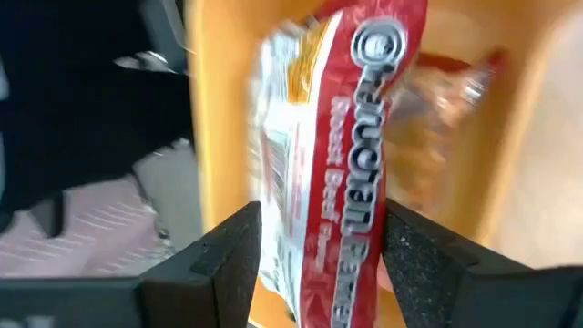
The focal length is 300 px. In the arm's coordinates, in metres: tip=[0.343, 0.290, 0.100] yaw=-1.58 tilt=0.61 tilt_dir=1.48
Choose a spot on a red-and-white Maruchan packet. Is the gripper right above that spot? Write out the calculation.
Red-and-white Maruchan packet: at (332, 156)
Where the gripper would land: (320, 215)
Error right in the picture ≈ 0.009 m
Error up in the picture ≈ 0.026 m
Picture right, in the arm's axes = (cos(yaw), sin(yaw)) = (cos(-1.58), sin(-1.58)) = (-0.009, -1.000)
Picture up, in the arm's axes = (-sin(yaw), cos(yaw)) = (1.000, -0.009)
Move = error right × picture right + error up × picture up = 0.009 × (-0.009, -1.000) + 0.026 × (1.000, -0.009) = (0.026, -0.009) m
Goal = tip + move = (0.343, 0.290) + (0.026, -0.009) = (0.369, 0.281) m
Length of the move = √(0.026² + (-0.009)²) = 0.028 m
Lined up (within 0.02 m)? 0.028 ≥ 0.02, so no
